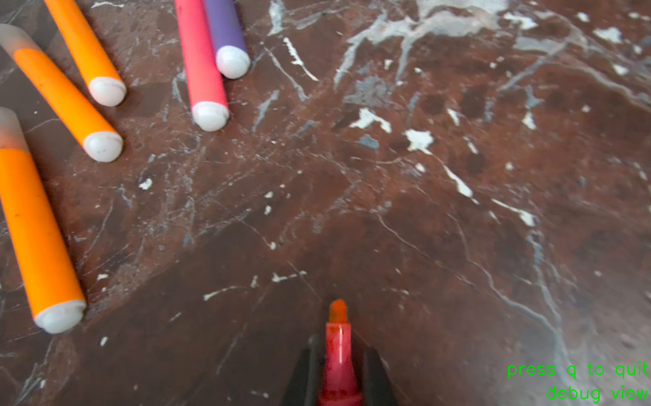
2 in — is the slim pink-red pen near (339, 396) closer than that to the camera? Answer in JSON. {"value": false}
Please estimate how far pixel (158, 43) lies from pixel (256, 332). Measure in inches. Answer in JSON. {"value_in": 6.3}
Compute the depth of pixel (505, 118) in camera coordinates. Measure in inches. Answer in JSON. {"value_in": 4.3}
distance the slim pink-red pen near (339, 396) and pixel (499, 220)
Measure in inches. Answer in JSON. {"value_in": 3.0}
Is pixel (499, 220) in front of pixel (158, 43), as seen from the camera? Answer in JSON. {"value": true}
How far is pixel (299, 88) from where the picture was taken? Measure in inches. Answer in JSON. {"value_in": 5.5}
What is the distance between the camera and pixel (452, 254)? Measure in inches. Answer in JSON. {"value_in": 4.0}
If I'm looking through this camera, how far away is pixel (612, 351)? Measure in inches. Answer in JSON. {"value_in": 3.3}
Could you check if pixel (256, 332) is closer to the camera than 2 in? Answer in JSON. {"value": false}
